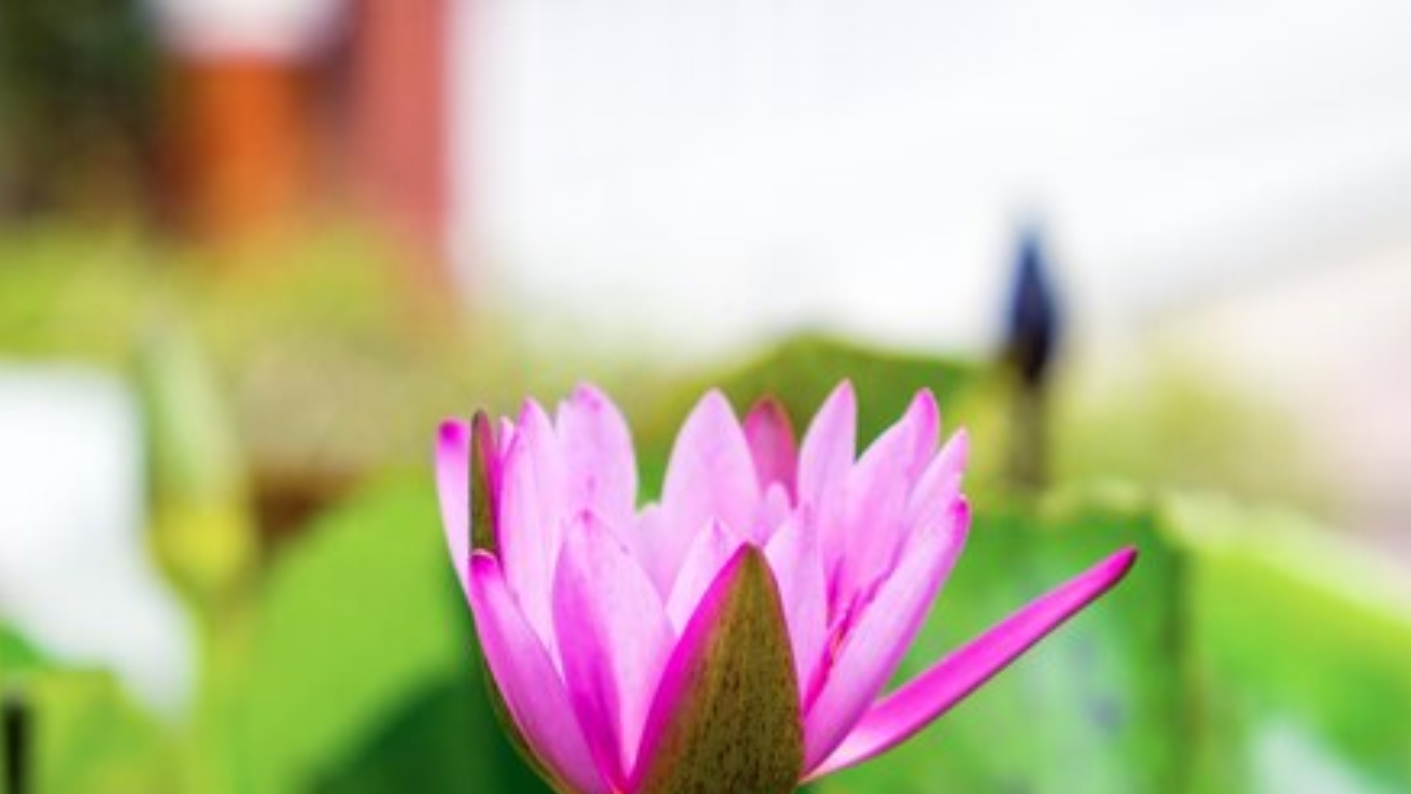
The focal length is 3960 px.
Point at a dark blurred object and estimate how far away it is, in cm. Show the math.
Pixel: (1031, 366)
Edge pixels: (1031, 495), (1034, 230)
Apparent span = sqrt((1034 - 1031)^2 + (495 - 230)^2) = 265 px
Real span: about 6.4 cm
Distance from the camera = focal length * real span / apparent span = 3960 * 6.4 / 265 = 95.6 cm
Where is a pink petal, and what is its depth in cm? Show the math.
Pixel: (970, 666)
Edge pixels: (812, 779), (1134, 553)
Apparent span = sqrt((1134 - 812)^2 + (779 - 553)^2) = 393 px
Real span: about 5.2 cm
Distance from the camera = focal length * real span / apparent span = 3960 * 5.2 / 393 = 52.4 cm
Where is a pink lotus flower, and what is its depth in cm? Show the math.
Pixel: (715, 605)
Edge pixels: (476, 611), (1128, 566)
Apparent span = sqrt((1128 - 476)^2 + (611 - 566)^2) = 654 px
Real span: about 8.7 cm
Distance from the camera = focal length * real span / apparent span = 3960 * 8.7 / 654 = 52.7 cm
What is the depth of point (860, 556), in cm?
53.9
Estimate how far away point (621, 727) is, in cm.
53.0
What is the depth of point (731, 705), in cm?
52.3
